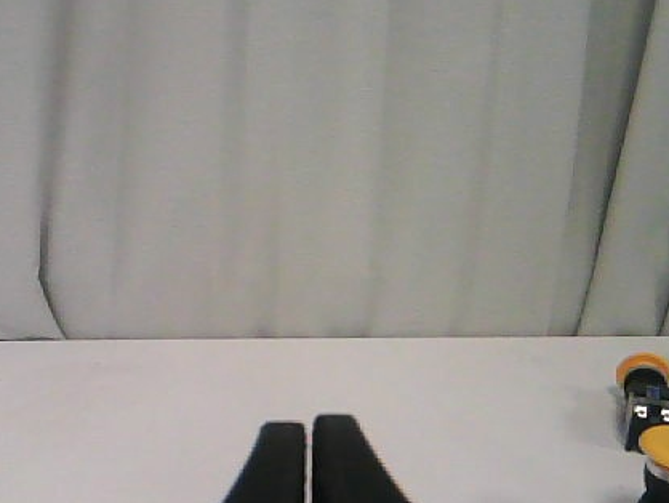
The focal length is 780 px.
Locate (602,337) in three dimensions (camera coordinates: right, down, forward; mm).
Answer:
(241, 77, 711)

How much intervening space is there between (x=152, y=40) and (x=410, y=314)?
1.016 ft

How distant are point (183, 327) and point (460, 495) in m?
0.29

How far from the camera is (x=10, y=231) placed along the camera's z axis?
61.6 centimetres

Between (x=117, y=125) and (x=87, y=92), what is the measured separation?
0.03m

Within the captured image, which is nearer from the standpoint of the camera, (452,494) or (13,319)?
(452,494)

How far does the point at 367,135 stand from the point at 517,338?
0.764ft

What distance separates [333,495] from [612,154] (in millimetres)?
615

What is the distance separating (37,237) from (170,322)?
12.8cm

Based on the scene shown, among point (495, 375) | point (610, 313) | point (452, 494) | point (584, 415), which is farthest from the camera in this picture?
point (610, 313)

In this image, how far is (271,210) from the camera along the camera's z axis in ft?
2.09

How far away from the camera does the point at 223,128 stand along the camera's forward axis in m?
0.61

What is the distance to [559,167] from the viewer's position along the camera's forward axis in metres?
0.64

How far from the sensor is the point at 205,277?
0.66 meters

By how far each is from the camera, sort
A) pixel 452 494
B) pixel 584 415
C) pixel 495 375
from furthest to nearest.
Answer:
pixel 495 375, pixel 584 415, pixel 452 494

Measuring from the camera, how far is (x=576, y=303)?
0.70 meters

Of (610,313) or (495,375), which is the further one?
(610,313)

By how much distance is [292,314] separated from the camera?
67.9 cm

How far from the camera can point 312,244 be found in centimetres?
65.1

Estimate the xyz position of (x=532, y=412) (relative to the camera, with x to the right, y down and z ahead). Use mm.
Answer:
(146, 119, 583)

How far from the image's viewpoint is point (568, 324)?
0.71 metres

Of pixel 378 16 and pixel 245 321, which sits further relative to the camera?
pixel 245 321

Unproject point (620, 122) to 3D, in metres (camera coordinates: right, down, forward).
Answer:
(0.230, -0.104, 0.642)
